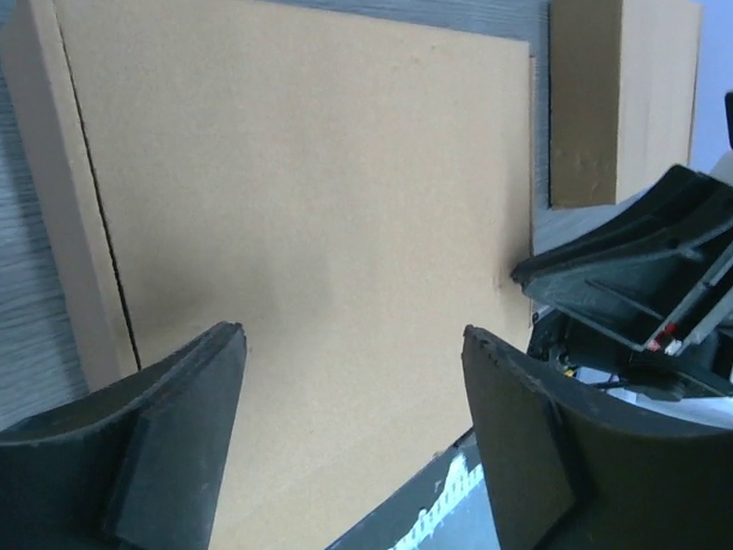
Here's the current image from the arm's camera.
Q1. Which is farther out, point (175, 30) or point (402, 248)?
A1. point (402, 248)

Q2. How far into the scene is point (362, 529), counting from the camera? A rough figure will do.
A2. I'd say 32cm.

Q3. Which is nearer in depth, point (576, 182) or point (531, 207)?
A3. It's point (531, 207).

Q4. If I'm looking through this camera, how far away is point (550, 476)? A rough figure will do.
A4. It's 8cm away.

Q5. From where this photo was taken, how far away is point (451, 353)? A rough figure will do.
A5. It's roughly 26cm from the lens.

